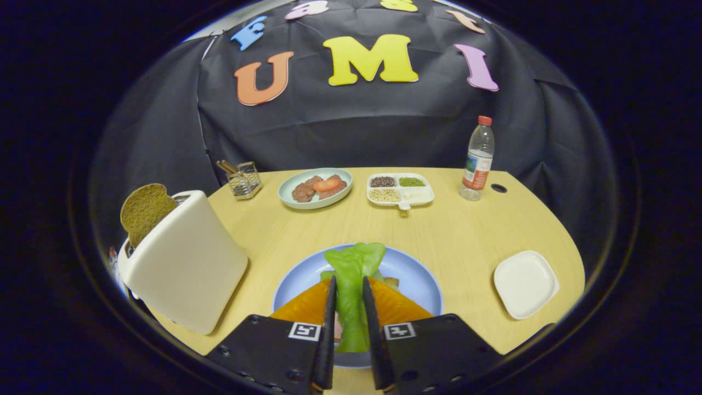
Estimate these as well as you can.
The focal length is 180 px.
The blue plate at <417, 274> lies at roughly 19.9 centimeters from the camera.
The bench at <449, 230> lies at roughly 29.7 centimeters from the camera.
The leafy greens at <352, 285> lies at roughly 13.3 centimeters from the camera.
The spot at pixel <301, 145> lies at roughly 70.2 centimeters from the camera.
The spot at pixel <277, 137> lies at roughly 68.4 centimeters from the camera.
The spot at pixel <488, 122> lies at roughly 25.9 centimeters from the camera.
